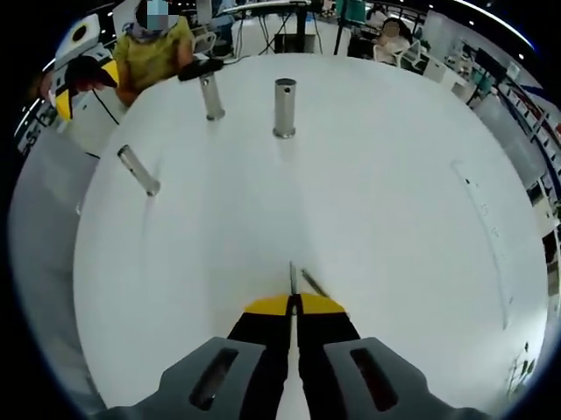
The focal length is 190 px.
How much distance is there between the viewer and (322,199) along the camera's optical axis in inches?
6.39

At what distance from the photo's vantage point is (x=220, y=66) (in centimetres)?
30.1

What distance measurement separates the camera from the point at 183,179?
16.8 centimetres

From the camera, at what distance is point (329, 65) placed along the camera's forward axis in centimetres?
33.5

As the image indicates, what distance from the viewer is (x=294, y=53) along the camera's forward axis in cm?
37.2

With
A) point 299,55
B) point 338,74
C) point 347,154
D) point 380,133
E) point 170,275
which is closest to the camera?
point 170,275

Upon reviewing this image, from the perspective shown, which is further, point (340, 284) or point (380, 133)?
point (380, 133)

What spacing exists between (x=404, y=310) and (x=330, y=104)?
273 millimetres

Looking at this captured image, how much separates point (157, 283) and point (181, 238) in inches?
1.86

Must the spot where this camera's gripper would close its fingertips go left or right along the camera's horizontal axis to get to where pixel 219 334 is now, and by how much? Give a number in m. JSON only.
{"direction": "left", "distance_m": 0.056}

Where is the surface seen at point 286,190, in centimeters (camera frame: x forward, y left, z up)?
(16.5, 0.3, 2.1)

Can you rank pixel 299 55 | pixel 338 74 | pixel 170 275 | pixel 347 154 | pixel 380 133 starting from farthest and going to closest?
pixel 299 55, pixel 338 74, pixel 380 133, pixel 347 154, pixel 170 275

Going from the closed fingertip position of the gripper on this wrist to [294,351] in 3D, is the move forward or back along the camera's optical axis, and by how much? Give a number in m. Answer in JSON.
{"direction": "back", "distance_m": 0.020}

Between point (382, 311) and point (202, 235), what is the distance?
161mm

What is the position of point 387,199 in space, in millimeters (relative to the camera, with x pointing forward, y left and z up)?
(166, -97, 14)

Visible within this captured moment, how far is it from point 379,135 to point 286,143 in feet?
0.423

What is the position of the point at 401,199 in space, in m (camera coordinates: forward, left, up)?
(0.167, -0.114, 0.015)

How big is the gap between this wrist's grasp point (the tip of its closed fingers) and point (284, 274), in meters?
0.020

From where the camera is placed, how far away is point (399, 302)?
4.81 inches

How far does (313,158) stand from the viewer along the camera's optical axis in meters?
0.184

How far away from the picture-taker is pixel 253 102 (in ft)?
0.765

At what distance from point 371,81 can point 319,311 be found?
1.443ft

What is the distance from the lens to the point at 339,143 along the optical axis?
0.648 ft

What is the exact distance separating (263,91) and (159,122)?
178 mm

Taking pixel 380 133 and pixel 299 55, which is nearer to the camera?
pixel 380 133

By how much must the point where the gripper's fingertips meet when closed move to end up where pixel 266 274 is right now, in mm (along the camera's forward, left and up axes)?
(7, 22, 16)

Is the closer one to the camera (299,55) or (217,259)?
(217,259)
